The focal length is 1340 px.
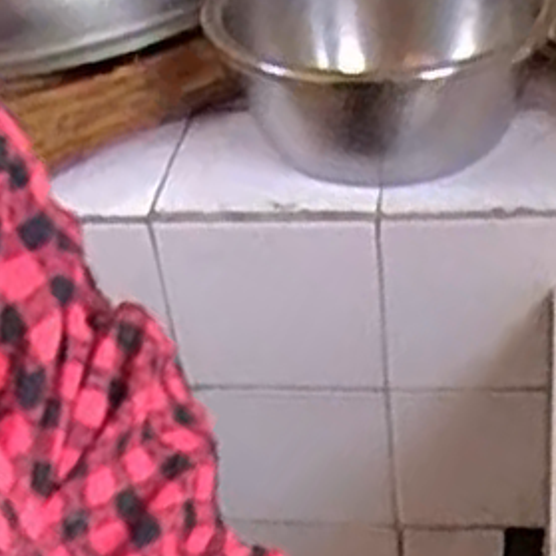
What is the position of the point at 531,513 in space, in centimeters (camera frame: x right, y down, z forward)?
(19.7, 18.3, 102.7)

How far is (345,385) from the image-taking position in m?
0.968

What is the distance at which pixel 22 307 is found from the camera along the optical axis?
12.90 inches

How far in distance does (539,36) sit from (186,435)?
0.566 meters

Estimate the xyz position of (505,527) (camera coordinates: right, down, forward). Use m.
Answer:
(0.180, 0.197, 1.048)

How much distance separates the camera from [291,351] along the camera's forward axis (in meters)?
0.967

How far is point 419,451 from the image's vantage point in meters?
0.991

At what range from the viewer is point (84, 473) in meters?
0.355

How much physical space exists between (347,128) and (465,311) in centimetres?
14.6

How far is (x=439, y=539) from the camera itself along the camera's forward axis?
1.051m

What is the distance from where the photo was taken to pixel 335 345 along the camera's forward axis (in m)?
0.950

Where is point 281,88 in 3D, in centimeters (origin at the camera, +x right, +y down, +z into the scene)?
(0.3, -12.1, 88.0)

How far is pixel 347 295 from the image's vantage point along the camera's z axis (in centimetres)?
91.9

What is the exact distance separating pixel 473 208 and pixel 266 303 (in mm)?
175

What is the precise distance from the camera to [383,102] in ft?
2.815
